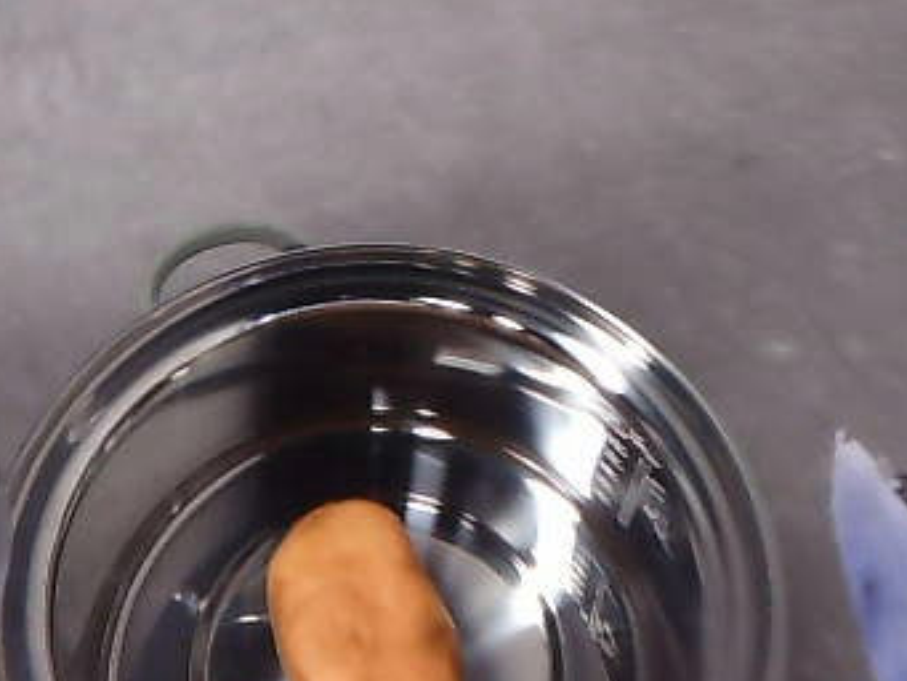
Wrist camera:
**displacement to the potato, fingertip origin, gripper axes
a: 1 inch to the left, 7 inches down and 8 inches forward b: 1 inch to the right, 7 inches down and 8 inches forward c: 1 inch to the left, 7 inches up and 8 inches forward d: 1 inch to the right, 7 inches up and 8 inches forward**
a

